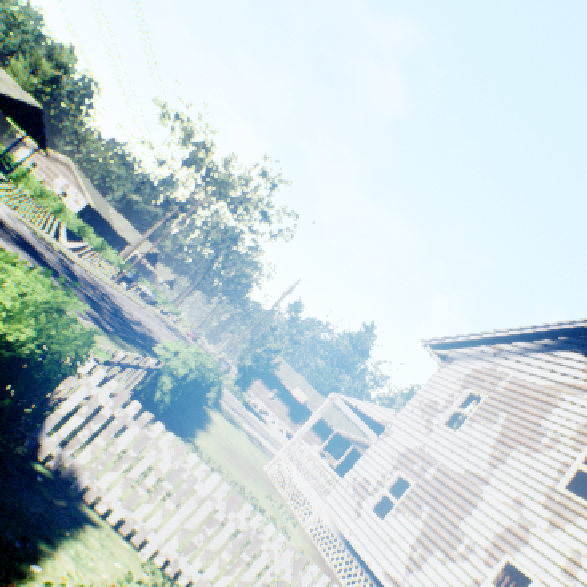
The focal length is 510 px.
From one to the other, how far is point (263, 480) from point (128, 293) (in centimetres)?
4041

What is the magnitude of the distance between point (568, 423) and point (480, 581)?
15.0ft

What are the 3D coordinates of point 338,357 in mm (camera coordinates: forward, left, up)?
(73604, -6834, -9609)

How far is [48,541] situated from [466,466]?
37.9 feet

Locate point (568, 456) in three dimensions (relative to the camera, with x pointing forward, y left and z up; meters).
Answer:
(11.65, -6.77, -4.03)

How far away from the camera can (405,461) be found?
15.8 m

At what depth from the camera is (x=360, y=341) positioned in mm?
74007

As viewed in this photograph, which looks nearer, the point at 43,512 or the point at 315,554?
the point at 43,512

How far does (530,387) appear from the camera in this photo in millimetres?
14273

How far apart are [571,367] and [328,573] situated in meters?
8.99

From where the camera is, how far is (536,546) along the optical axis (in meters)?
10.6

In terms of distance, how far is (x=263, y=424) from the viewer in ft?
154

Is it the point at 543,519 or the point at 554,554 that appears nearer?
the point at 554,554

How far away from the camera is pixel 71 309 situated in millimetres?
5511

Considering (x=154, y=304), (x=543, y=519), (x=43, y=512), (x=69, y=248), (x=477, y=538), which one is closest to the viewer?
(x=43, y=512)

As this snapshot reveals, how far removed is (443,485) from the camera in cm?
1384

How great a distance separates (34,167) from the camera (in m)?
72.2

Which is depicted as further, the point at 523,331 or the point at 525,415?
the point at 523,331

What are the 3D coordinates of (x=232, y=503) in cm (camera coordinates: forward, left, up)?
(647, 74, -269)

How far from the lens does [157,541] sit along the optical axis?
250 inches

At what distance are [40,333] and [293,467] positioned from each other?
1725 cm

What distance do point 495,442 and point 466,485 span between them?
149 centimetres

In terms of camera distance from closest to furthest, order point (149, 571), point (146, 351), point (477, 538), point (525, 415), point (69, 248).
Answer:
point (149, 571)
point (477, 538)
point (525, 415)
point (146, 351)
point (69, 248)
